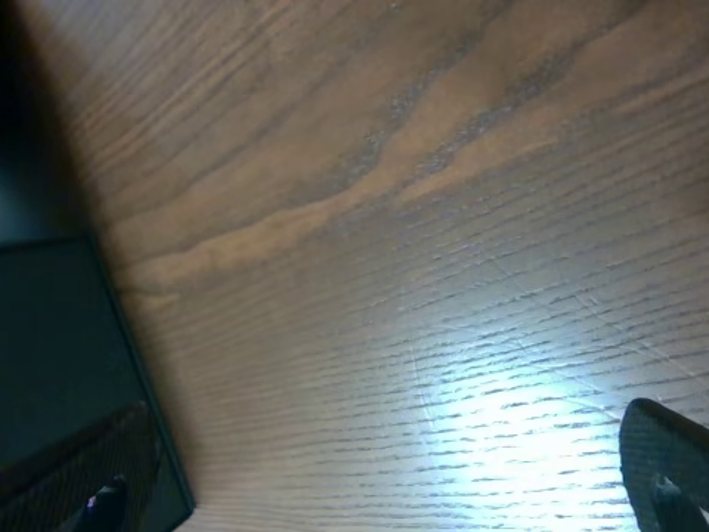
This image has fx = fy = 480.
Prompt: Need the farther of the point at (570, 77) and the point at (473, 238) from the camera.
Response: The point at (473, 238).

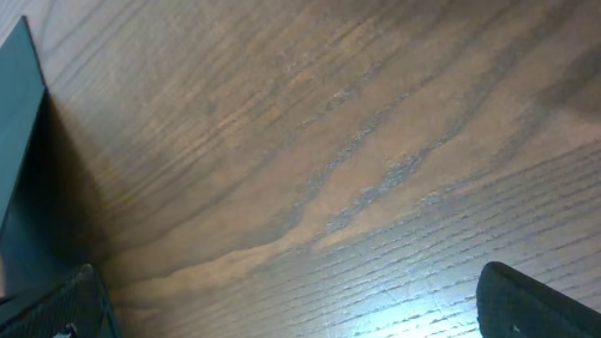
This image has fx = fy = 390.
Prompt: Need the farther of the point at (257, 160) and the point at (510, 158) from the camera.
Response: The point at (257, 160).

